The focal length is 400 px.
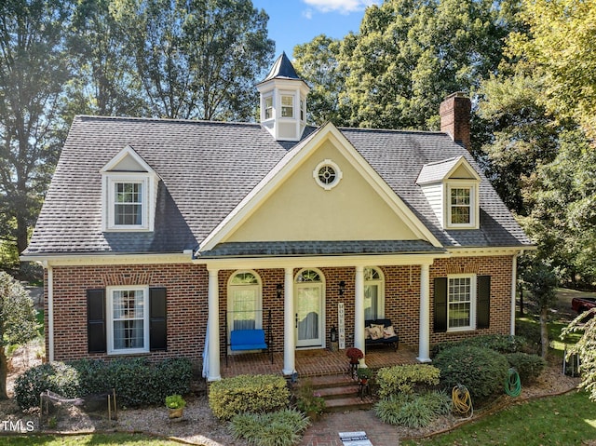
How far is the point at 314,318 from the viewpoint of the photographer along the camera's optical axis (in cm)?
1361

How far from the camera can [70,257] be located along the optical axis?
11031 mm

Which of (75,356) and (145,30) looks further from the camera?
(145,30)

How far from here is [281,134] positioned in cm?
1605

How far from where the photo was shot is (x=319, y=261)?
11.4m

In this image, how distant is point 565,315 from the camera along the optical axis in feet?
72.0

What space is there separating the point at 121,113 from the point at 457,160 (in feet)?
94.8

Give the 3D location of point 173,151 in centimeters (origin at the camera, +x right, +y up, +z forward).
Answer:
(-447, 258, 1452)

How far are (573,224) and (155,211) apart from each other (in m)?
15.7

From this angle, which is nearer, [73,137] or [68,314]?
[68,314]

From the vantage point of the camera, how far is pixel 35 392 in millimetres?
9977

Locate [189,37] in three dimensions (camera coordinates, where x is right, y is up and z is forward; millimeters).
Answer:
(-8949, 15287, 33312)

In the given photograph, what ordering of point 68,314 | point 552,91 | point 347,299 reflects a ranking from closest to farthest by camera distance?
1. point 68,314
2. point 347,299
3. point 552,91

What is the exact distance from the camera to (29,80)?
97.5 ft

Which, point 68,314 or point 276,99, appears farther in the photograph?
point 276,99

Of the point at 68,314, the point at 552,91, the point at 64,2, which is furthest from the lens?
the point at 64,2

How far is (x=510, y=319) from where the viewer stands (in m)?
14.7

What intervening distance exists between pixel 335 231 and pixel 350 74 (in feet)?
77.6

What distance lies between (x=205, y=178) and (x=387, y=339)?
8.12m

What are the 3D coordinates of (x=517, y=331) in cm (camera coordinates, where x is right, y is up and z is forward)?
(882, -438, 1625)

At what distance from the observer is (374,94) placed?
29844 mm

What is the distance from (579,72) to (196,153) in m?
14.6

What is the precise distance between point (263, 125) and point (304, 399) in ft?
35.7
